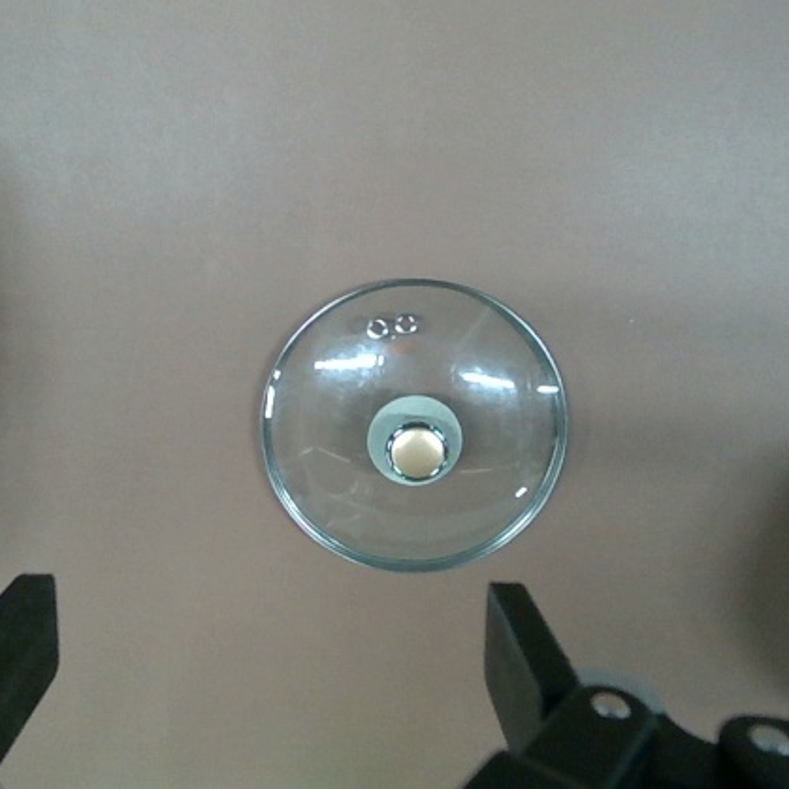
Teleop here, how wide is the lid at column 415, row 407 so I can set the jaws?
~24.1 cm
